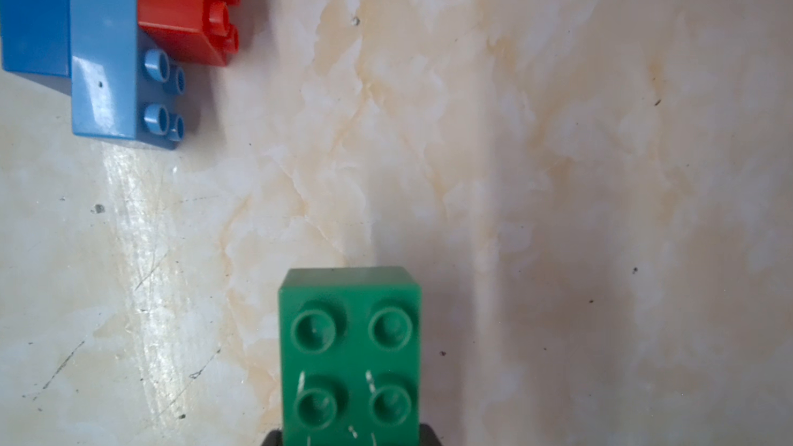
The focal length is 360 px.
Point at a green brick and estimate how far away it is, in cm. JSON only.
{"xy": [348, 311], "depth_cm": 8.2}
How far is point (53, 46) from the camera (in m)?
0.108
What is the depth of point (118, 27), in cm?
10.9
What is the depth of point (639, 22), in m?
0.162
